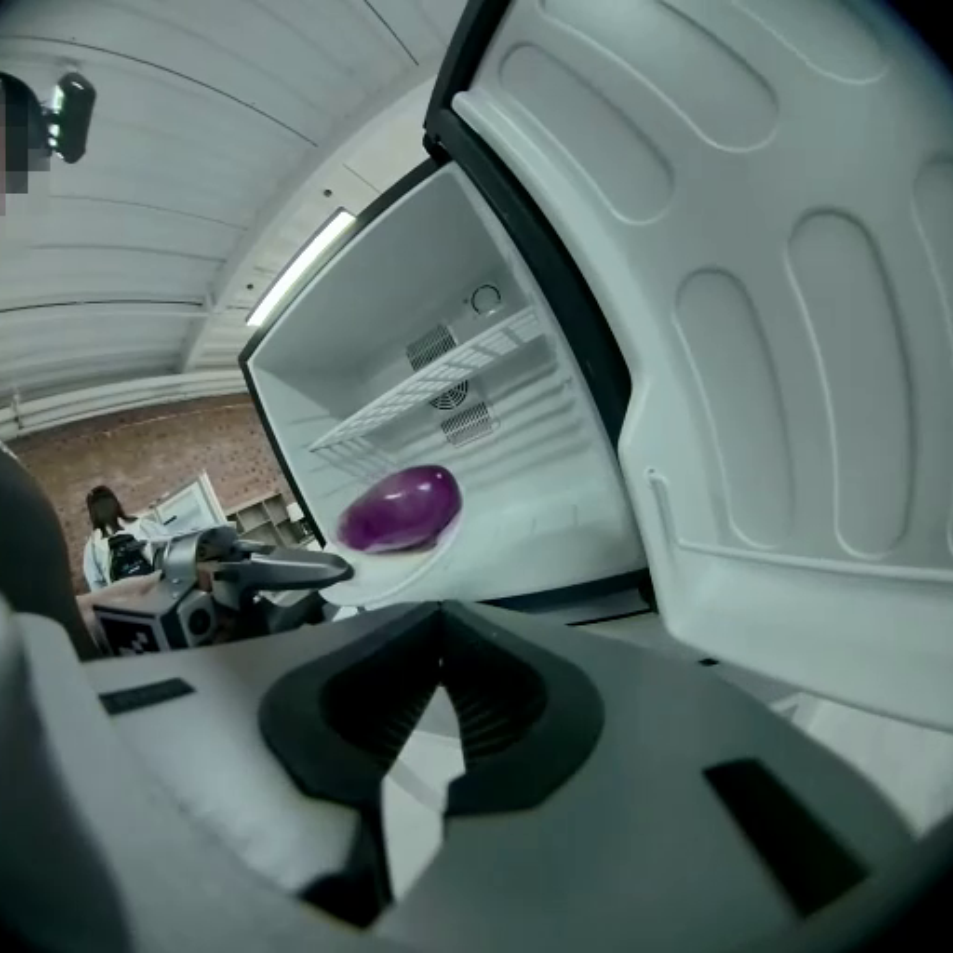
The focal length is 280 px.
[INFO] the eggplant camera range (m): 0.18
[INFO] the eggplant physical width (m): 0.05
